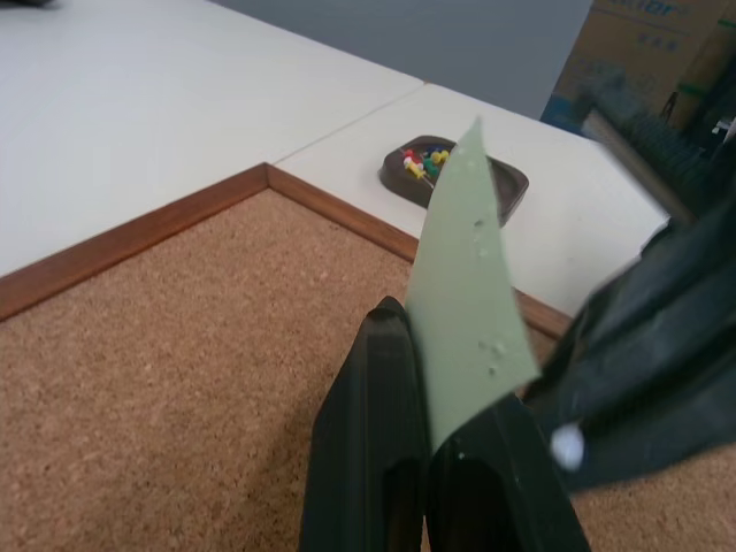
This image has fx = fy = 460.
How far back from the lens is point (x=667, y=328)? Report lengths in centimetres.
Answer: Roughly 8cm.
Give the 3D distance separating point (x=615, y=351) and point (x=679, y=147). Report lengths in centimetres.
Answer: Somewhere around 6cm.
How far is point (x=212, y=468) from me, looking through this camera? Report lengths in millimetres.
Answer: Point (x=212, y=468) sits about 122mm away.
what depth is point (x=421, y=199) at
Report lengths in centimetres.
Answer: Somewhere near 28cm.
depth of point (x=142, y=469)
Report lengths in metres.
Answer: About 0.12m.
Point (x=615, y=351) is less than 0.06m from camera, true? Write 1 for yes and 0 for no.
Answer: 0
